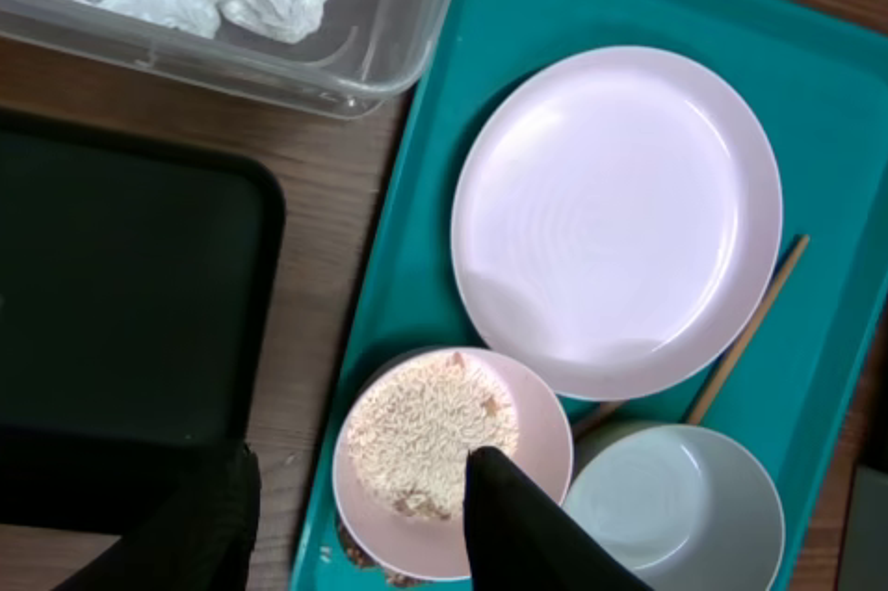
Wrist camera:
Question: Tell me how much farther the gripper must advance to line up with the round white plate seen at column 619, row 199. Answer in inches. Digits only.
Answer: 9.5

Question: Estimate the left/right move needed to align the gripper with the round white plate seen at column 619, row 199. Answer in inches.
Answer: right by 5.5

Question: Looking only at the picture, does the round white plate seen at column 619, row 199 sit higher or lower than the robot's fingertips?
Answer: higher

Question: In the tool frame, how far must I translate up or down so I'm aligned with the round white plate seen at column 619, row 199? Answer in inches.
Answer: down by 1.8

